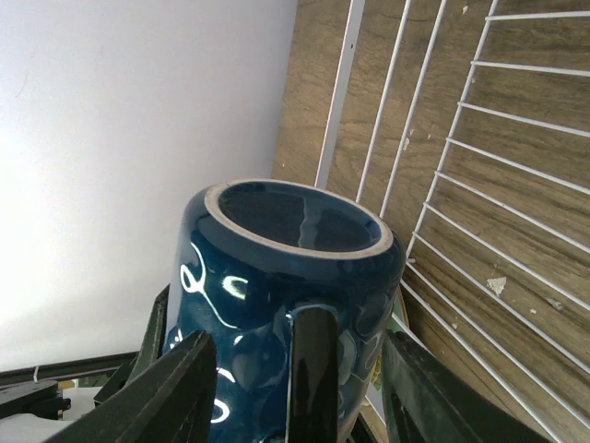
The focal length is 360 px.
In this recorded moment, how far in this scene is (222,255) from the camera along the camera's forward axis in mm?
104

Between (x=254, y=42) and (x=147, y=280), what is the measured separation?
539 mm

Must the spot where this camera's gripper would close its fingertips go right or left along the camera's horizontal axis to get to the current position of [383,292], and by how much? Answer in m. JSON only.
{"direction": "right", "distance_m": 0.027}

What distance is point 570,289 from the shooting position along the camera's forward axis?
229 mm

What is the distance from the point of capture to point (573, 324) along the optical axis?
22.7 centimetres

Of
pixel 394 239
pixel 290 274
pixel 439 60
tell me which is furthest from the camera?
pixel 439 60

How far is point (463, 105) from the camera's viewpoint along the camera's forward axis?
289 millimetres

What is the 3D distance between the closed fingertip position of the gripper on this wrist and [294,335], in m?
0.004

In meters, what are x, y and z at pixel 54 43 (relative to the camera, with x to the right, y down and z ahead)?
(-0.368, -0.274, 0.549)

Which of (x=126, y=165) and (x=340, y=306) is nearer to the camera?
(x=340, y=306)

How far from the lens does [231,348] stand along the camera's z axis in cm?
10.7

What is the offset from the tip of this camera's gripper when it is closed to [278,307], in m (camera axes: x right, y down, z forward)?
(-0.006, -0.010, 0.006)

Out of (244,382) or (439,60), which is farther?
(439,60)

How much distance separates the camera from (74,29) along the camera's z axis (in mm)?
550

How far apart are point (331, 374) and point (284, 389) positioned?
2.4cm

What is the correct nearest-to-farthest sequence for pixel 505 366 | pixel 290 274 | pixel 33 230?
1. pixel 290 274
2. pixel 505 366
3. pixel 33 230

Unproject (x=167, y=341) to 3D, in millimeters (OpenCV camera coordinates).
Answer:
(-47, 45, 132)

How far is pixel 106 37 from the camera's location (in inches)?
22.40

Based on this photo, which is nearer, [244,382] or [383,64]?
[244,382]

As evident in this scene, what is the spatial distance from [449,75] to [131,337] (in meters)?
0.843

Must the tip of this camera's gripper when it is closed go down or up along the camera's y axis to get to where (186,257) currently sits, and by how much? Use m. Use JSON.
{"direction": "up", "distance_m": 0.023}

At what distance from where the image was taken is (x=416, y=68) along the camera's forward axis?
0.350 meters

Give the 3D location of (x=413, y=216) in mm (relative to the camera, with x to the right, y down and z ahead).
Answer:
(120, -5, 358)

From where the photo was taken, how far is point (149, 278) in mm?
793

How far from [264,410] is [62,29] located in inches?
25.81

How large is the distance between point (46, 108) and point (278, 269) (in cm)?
65.6

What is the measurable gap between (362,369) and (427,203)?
0.812 ft
